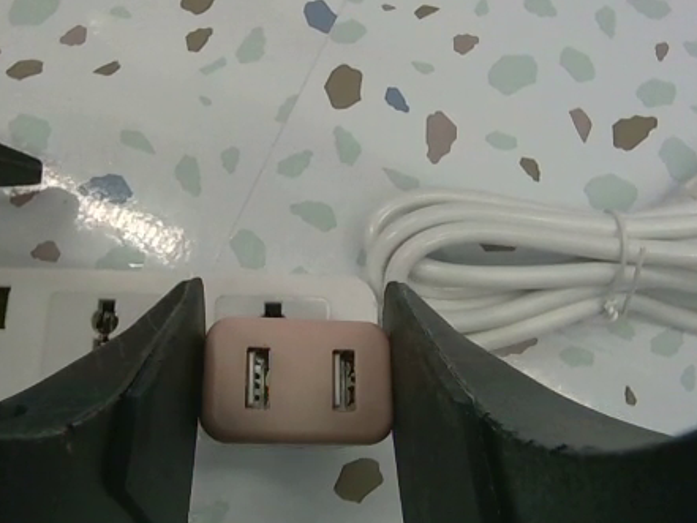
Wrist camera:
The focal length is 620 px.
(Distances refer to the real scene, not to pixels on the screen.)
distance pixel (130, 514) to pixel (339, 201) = 156 mm
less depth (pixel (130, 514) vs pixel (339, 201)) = pixel (130, 514)
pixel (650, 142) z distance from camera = 241 mm
